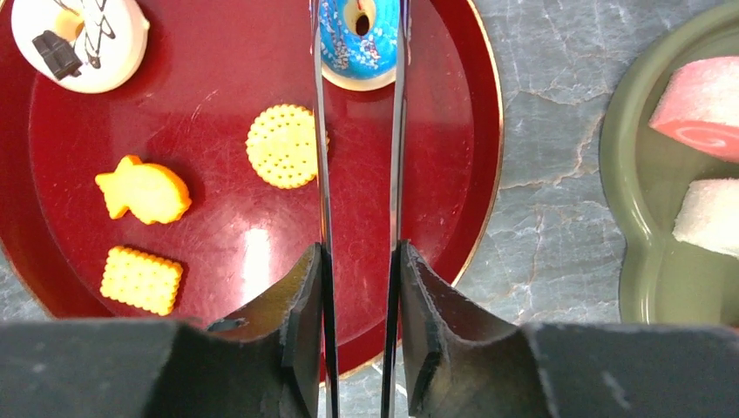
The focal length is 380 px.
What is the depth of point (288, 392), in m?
0.066
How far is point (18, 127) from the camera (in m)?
0.233
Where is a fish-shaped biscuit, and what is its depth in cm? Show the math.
Pixel: (144, 189)
Edges: (129, 155), (156, 222)
Apparent span = √((156 − 129)² + (222 − 155)²) = 72 px
Actual span ≈ 4.3 cm
Distance from the camera = focal length × actual span / apparent span = 380 × 4.3 / 72 = 22.7 cm
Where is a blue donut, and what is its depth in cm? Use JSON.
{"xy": [359, 43], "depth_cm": 17.3}
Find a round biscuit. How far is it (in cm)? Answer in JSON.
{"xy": [281, 146], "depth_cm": 21.9}
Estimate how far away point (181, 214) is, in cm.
23.4
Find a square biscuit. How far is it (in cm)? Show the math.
Pixel: (141, 279)
Edges: (105, 269), (177, 291)
Apparent span = √((177 − 105)² + (291 − 269)²) = 75 px
Actual span ≈ 4.8 cm
Distance from the camera = focal length × actual span / apparent span = 380 × 4.8 / 75 = 24.3 cm
